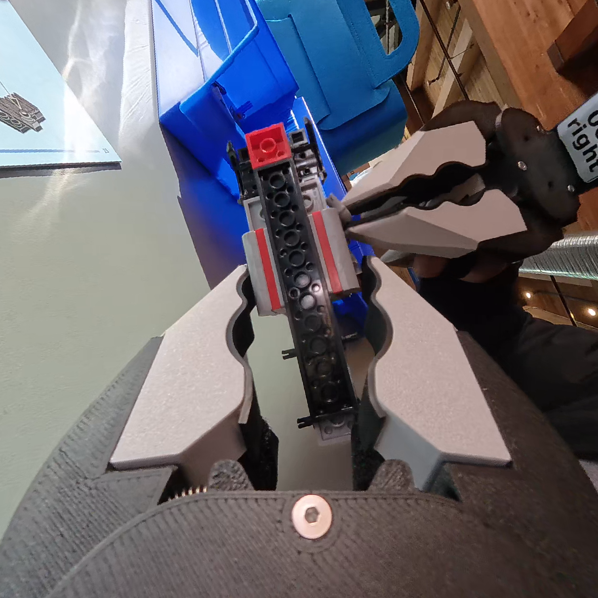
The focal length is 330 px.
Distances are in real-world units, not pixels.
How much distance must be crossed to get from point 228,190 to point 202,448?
12.03 inches

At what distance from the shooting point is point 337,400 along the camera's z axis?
0.109 m

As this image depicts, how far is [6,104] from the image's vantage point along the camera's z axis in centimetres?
13.9

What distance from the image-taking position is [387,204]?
16.8 centimetres

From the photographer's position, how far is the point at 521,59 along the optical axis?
3113mm

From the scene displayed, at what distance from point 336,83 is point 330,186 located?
0.297 m

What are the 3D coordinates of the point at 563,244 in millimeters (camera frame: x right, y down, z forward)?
(2591, -530, 3073)

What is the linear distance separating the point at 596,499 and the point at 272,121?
1.825 ft

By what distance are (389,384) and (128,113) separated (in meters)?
0.250

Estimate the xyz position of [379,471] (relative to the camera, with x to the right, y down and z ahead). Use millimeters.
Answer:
(15, 32, 60)

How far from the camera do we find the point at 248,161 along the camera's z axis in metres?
0.133

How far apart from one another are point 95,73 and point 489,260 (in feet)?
0.899

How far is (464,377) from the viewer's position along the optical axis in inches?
3.02

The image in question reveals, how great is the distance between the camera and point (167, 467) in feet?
0.205

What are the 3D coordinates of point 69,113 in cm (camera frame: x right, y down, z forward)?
(-11.7, -9.5, 17.1)

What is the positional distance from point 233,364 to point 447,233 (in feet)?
0.362

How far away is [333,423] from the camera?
10.9 centimetres

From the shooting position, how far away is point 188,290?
201 mm
